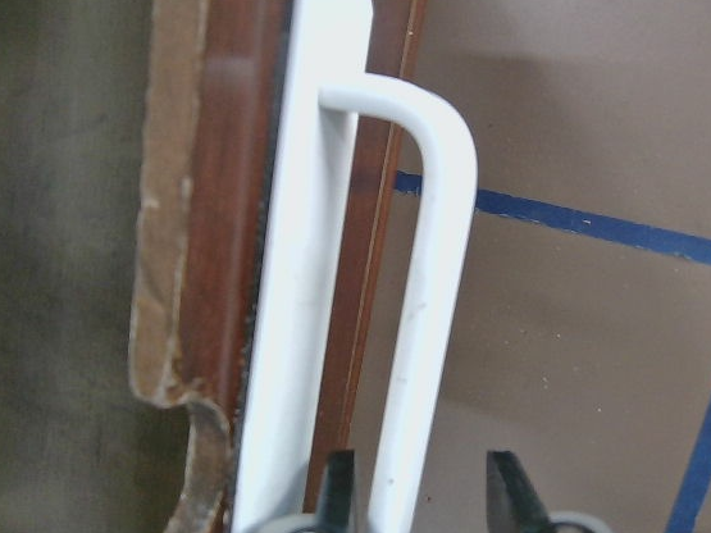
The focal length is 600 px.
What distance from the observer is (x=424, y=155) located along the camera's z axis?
0.13 metres

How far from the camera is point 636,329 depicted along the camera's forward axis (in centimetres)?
24.5

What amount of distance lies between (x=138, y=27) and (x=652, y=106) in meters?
0.19

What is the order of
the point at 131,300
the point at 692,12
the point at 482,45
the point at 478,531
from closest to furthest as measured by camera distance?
the point at 131,300 → the point at 692,12 → the point at 482,45 → the point at 478,531

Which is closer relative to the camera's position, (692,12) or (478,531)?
(692,12)

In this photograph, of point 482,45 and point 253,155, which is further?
point 482,45

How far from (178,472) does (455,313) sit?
0.16 m

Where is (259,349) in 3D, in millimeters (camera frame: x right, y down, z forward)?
(-22, 19, 137)

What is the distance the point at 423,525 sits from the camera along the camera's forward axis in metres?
0.30

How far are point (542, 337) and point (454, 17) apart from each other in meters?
0.15

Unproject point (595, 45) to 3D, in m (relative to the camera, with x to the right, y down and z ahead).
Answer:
(0.098, -0.090, 0.240)

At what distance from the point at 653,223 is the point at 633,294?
0.099 ft

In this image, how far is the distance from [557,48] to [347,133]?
0.15 metres

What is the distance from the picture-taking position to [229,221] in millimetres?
121

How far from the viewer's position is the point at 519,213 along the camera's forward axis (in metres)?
0.26

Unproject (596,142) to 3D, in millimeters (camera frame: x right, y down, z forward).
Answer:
(100, -51, 244)

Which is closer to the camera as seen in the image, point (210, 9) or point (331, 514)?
point (210, 9)

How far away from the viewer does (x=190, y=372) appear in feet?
0.40

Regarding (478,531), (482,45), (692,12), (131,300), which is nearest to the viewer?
(131,300)

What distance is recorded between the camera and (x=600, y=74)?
24.0cm

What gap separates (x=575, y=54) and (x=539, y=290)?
100 millimetres

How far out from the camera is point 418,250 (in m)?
0.13

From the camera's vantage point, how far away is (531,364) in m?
0.27
